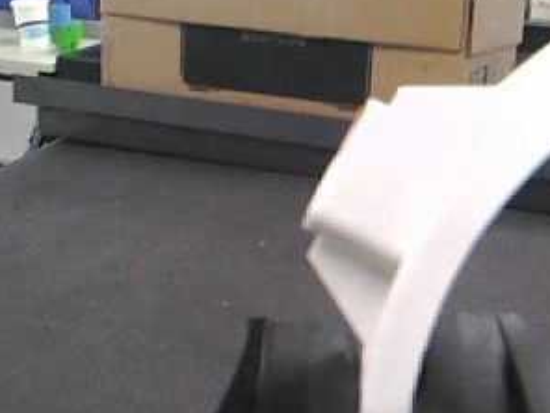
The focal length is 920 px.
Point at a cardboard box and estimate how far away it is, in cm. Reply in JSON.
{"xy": [311, 15], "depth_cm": 100.9}
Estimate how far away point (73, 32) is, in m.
1.650
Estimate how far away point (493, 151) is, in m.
0.095
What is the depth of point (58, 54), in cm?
162.7
